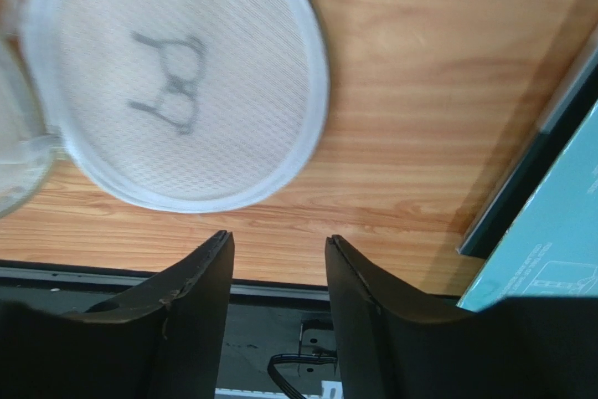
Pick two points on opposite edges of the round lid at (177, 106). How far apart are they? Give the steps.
Physical size ≈ 16.1 cm
Endpoints: (43, 106), (326, 106)
Size in pixels = 326 - 43 = 283 px
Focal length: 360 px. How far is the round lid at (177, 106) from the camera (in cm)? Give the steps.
Depth = focal length · physical size / size in pixels = 360 · 16.1 / 283 = 20.5 cm
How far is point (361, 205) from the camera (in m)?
0.23
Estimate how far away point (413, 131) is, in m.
0.20
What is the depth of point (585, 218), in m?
0.18
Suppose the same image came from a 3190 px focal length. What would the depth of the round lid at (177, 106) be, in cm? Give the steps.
Depth = focal length · physical size / size in pixels = 3190 · 16.1 / 283 = 181.5 cm
